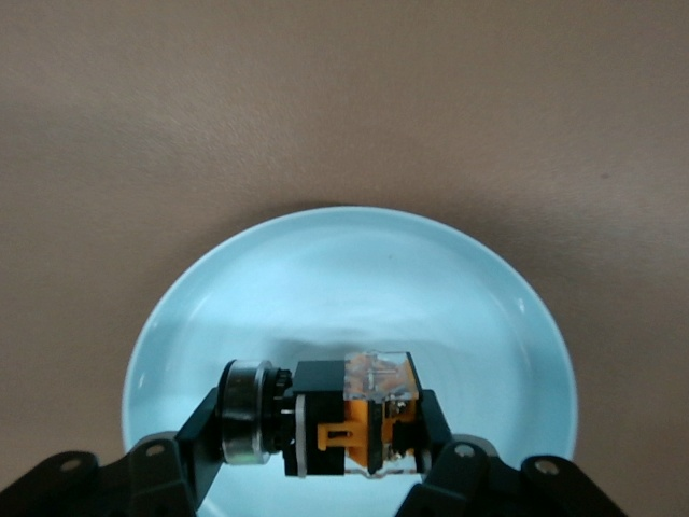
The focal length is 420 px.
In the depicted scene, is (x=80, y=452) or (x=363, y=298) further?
(x=363, y=298)

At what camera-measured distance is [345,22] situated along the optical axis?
0.525 feet

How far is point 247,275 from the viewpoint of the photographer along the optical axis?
0.170m

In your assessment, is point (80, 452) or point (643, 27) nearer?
point (80, 452)

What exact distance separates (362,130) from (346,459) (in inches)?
4.82

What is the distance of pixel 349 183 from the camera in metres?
0.172

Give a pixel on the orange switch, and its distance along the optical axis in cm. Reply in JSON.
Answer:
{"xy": [350, 425], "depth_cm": 13.2}

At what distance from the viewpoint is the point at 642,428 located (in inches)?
7.71

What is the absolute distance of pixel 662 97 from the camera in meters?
0.167

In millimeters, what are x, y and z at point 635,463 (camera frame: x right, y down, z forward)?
(139, 97, 199)

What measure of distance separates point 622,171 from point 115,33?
21.1cm

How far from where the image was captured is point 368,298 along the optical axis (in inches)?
6.87

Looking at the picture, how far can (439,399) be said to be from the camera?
0.184 metres

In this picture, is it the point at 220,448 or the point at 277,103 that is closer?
the point at 220,448

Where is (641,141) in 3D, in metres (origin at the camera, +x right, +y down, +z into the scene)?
(0.121, -0.050, 0.171)

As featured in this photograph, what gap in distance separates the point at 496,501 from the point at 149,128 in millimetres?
174

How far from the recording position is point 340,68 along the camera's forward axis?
0.535 feet

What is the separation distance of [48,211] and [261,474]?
0.146 m
